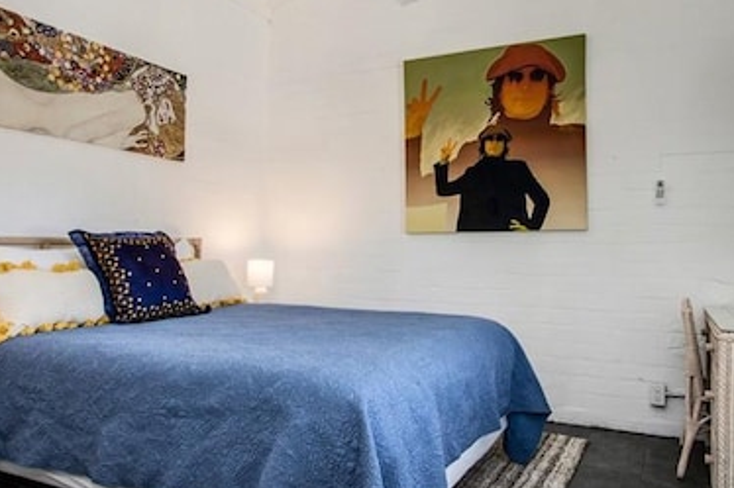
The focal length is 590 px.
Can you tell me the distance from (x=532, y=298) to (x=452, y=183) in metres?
0.93

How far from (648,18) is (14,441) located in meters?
3.81

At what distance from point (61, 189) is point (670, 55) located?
11.6 feet

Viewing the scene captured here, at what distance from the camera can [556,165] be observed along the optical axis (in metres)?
3.62

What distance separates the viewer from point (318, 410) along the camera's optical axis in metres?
1.71

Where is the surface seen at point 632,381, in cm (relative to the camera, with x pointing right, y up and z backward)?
(157, -81, -342)

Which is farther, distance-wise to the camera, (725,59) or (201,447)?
(725,59)

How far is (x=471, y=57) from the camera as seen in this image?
389 cm

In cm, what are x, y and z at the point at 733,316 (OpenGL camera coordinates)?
(173, -34, -270)

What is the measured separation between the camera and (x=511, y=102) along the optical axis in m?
3.76

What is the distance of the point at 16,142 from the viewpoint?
10.3 ft

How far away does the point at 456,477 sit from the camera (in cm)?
227

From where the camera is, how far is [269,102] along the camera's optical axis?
15.8ft

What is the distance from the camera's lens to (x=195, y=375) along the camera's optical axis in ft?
6.46

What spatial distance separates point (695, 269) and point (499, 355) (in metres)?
1.43

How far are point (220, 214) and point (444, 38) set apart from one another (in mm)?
2030

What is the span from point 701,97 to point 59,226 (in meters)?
3.65

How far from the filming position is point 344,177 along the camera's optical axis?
4.44m

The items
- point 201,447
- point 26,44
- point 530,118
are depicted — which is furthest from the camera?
point 530,118

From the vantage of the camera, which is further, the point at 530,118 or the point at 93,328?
the point at 530,118

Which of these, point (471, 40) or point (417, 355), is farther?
point (471, 40)

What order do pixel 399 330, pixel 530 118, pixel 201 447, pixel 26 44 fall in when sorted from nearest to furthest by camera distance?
1. pixel 201 447
2. pixel 399 330
3. pixel 26 44
4. pixel 530 118

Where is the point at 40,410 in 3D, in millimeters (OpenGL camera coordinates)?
(-1207, -619, -2284)
